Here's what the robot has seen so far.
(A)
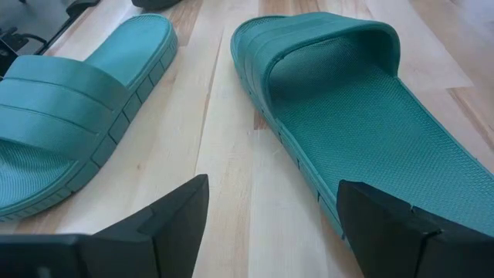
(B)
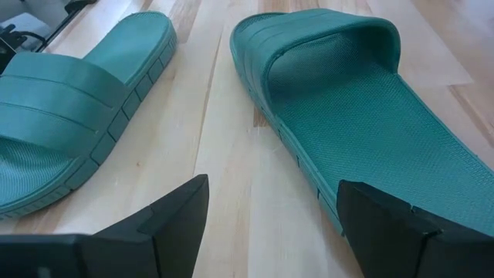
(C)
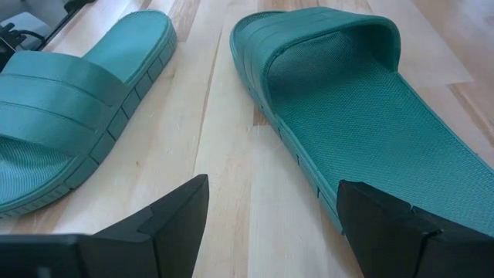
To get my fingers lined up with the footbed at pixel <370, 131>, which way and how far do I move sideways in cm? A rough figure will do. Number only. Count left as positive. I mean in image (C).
-7
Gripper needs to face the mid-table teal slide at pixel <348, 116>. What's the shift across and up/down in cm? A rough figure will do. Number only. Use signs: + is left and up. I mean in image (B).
-6, +1
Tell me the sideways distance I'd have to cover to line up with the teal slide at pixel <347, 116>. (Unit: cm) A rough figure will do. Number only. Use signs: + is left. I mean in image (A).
-6
